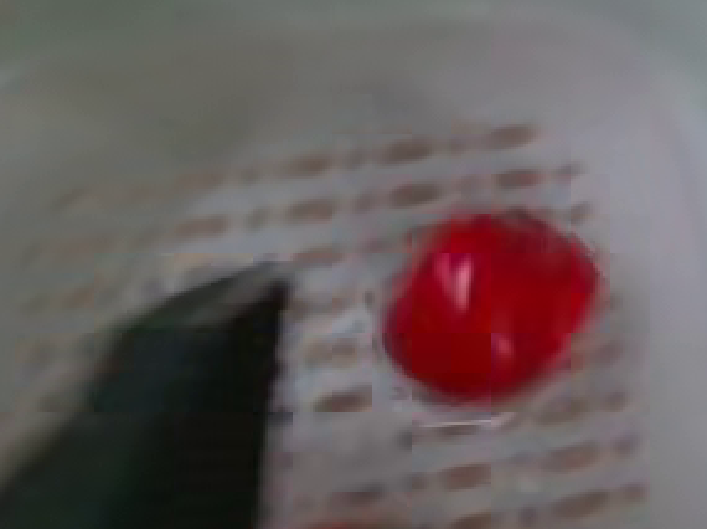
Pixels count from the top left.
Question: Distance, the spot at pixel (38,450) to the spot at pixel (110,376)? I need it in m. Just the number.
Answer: 0.008

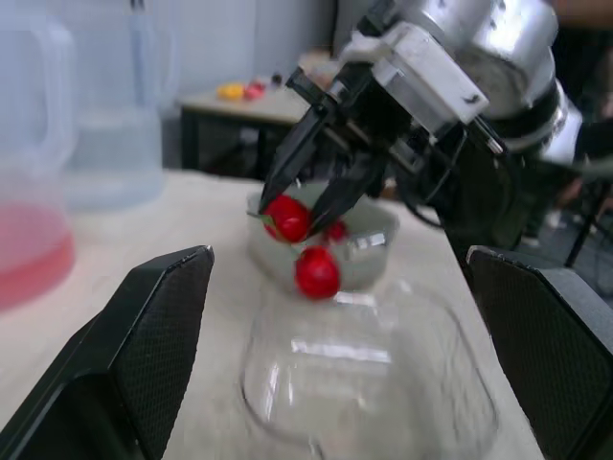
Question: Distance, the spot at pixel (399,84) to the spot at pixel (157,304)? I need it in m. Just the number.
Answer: 0.155

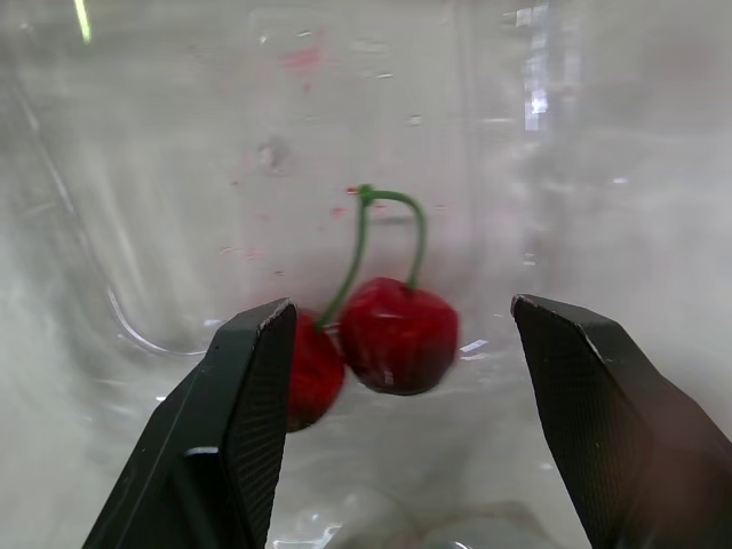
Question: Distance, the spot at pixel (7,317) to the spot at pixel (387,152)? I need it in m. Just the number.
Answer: 0.107

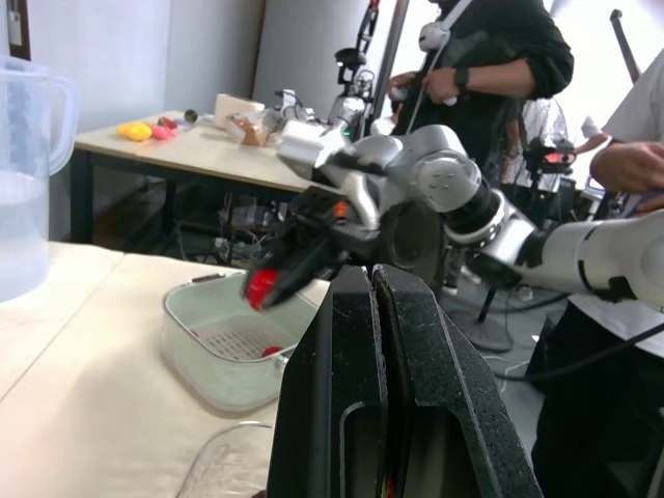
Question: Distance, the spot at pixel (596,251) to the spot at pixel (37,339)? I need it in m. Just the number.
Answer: 0.545

